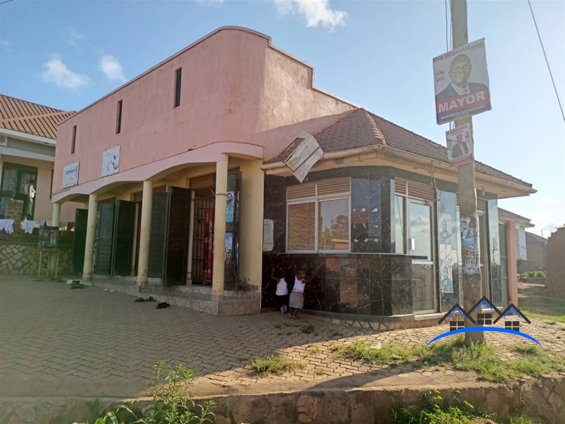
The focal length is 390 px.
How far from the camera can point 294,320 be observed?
307 inches

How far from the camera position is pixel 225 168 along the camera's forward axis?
8609 millimetres

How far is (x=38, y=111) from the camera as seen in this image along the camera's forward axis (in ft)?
63.6

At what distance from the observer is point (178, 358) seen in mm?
5098

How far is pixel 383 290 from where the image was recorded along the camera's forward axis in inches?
292

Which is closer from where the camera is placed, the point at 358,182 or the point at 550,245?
the point at 358,182

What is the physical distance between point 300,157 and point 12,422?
20.5 ft

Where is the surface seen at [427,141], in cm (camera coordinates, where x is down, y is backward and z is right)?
(-201, -1100, 412)

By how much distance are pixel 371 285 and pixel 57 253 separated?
479 inches

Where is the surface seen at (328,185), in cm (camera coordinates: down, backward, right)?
(-57, -842, 101)

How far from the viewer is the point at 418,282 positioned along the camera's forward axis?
8.12 meters

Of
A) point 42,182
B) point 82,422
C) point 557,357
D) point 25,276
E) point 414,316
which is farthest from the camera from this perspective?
point 42,182

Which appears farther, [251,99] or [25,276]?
[25,276]

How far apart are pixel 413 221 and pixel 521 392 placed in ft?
13.7

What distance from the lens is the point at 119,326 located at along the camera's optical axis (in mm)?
6715

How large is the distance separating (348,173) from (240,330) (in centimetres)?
378

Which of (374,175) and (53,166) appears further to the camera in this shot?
(53,166)

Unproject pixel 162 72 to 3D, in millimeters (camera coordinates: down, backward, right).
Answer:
(-3891, -10812, -3371)

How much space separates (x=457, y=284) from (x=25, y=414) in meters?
8.38

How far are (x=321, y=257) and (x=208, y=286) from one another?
11.1 feet

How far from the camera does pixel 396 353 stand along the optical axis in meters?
5.50

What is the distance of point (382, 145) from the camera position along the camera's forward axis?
22.7 feet

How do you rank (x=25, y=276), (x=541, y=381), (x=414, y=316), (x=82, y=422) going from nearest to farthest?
(x=82, y=422) → (x=541, y=381) → (x=414, y=316) → (x=25, y=276)
